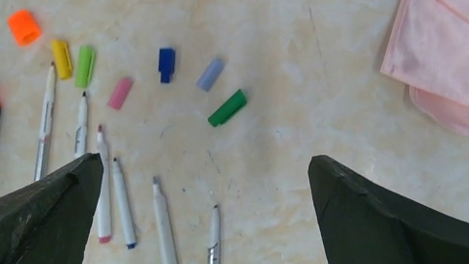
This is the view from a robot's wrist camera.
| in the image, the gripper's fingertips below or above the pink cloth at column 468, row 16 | Below. |
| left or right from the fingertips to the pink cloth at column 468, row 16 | Right. |
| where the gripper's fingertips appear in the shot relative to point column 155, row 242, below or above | Above. |
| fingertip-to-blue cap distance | 8.9 inches. |
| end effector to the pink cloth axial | 7.2 inches. |
